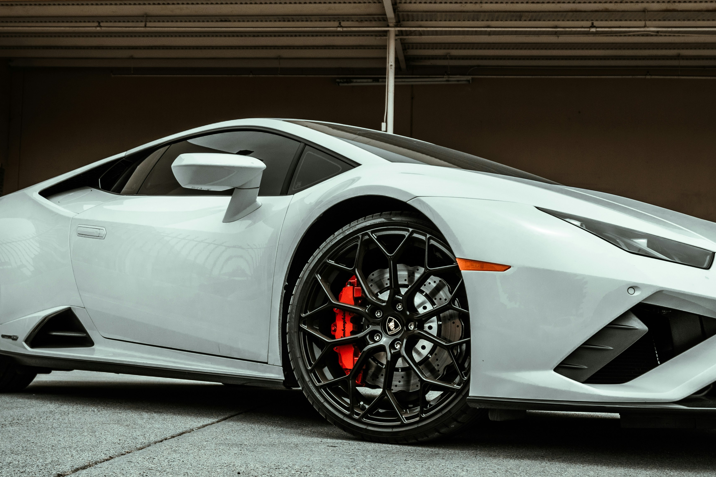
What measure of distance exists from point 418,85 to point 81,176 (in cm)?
951

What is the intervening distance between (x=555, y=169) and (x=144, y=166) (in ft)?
32.1

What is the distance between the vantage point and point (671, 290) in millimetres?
2147

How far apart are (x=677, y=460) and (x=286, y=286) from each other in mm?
1308

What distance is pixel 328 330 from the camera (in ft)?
8.84

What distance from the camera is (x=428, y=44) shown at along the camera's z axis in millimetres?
10963

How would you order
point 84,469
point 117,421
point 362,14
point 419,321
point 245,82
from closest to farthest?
1. point 84,469
2. point 419,321
3. point 117,421
4. point 362,14
5. point 245,82

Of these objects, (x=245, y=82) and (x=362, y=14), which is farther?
(x=245, y=82)

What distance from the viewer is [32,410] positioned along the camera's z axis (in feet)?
10.5

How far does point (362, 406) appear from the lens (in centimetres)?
257

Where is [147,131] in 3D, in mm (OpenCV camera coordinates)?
(-3333, -1706, 13384)

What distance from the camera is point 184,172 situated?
9.51 ft

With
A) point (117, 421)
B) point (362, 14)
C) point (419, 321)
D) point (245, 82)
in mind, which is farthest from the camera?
point (245, 82)

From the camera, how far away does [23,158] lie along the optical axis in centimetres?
1360

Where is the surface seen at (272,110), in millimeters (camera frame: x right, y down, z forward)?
(-1322, -2002, 13013)

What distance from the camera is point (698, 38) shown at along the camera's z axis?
33.7ft

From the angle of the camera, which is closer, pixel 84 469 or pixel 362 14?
pixel 84 469

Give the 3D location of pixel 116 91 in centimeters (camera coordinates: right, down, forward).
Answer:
(-387, -237, 1352)

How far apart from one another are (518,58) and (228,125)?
30.6ft

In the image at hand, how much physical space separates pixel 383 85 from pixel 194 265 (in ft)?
32.2

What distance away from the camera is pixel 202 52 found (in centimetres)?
1191

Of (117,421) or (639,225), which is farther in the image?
(117,421)

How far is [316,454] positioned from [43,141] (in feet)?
41.1
